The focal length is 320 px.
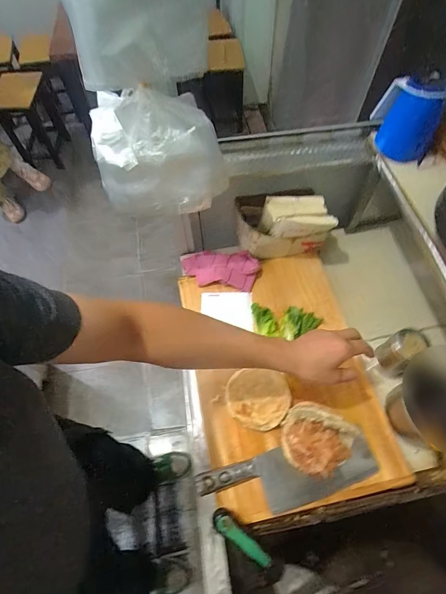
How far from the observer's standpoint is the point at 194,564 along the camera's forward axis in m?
1.132

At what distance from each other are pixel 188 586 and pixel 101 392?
78.4 cm

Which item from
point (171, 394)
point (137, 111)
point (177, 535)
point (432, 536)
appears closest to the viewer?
point (137, 111)

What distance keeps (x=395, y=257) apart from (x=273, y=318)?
35.8 centimetres

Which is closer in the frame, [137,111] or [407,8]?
[137,111]

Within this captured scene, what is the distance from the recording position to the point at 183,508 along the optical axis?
3.947 feet

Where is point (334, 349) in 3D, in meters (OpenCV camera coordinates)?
(0.163, 0.076, 0.470)

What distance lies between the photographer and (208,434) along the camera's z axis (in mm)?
596

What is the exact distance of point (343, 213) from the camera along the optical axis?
29.95 inches

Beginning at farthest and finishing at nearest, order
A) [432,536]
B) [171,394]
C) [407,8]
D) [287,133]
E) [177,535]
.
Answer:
1. [171,394]
2. [177,535]
3. [407,8]
4. [287,133]
5. [432,536]

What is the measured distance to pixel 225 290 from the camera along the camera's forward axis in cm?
72.2

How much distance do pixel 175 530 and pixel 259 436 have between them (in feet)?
2.893

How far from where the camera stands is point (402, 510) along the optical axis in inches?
21.04

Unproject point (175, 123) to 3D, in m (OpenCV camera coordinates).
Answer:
(-0.066, -0.240, 0.448)

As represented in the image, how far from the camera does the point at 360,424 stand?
60.6cm

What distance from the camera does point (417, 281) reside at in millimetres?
759

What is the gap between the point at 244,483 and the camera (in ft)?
1.784

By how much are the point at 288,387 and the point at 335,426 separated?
0.109m

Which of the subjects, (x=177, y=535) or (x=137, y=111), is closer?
(x=137, y=111)

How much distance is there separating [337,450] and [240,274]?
38.9cm

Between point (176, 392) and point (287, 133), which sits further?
point (176, 392)

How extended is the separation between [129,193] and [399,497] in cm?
68.0

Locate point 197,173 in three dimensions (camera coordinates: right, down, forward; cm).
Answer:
(-4.0, -19.3, 50.8)
